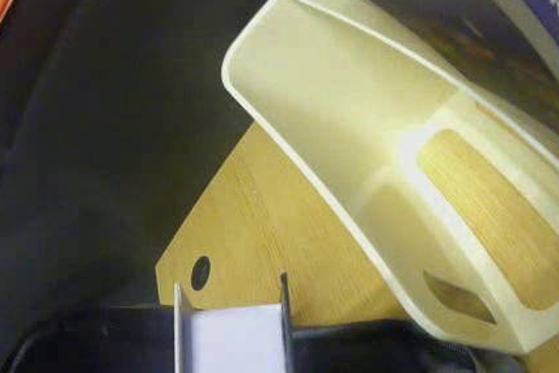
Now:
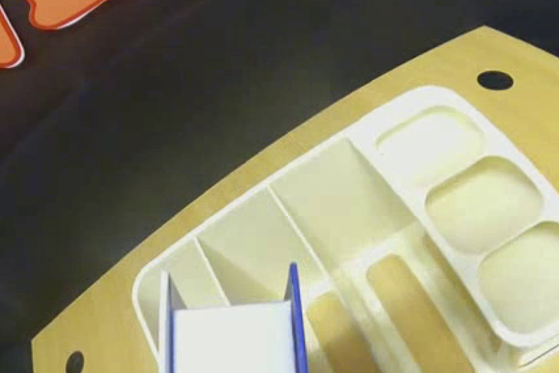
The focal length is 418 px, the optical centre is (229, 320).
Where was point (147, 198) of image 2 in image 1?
hidden
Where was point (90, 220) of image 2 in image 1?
[184, 92]
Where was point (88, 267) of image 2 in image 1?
[199, 155]
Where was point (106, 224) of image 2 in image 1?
[205, 95]
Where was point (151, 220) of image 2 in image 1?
hidden
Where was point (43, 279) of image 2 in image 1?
[149, 177]
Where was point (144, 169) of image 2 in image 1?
[227, 21]
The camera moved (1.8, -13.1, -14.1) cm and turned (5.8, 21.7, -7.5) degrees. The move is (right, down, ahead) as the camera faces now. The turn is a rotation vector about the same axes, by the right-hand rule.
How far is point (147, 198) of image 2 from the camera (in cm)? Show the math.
Same point in image 1: hidden, so can't triangulate
Depth by eye: about 59.1 cm
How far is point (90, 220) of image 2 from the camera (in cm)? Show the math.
Same point in image 1: (184, 92)
Lens distortion: too large to triangulate
Depth by eye: about 58.7 cm
